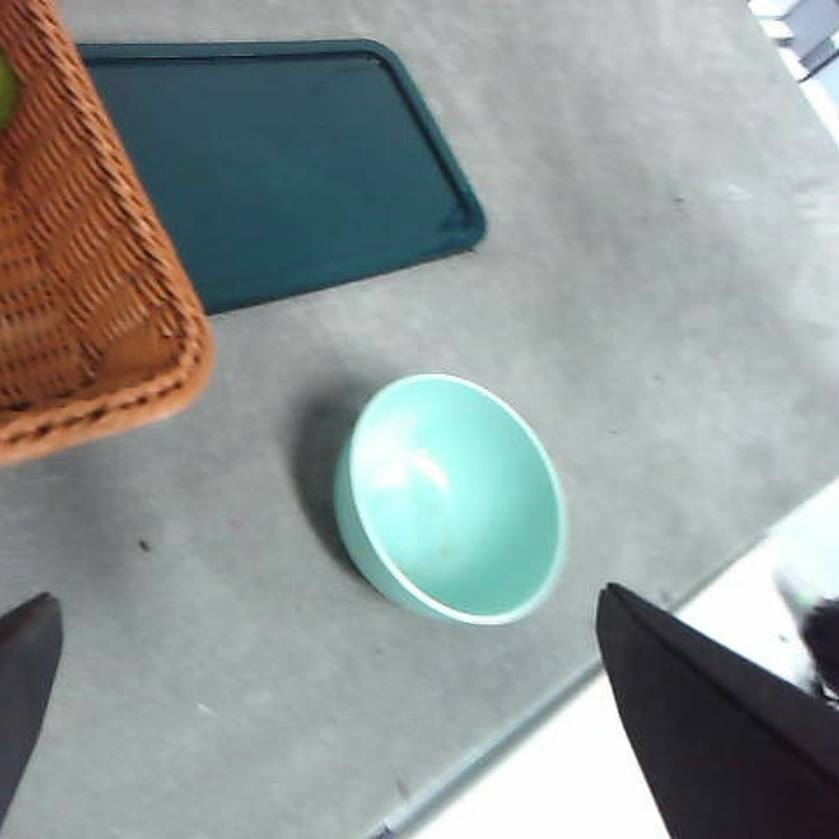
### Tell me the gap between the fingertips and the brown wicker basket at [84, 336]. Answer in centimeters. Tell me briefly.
Roughly 27 cm.

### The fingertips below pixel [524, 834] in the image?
No.

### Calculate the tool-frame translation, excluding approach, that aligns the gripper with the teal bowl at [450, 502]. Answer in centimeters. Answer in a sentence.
Move 6 cm to the right and 12 cm down.

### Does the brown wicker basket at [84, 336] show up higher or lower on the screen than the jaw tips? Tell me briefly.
In the photo, the brown wicker basket at [84, 336] appears higher than the jaw tips.

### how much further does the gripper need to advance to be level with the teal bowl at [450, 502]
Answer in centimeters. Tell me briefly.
Around 28 cm forward.

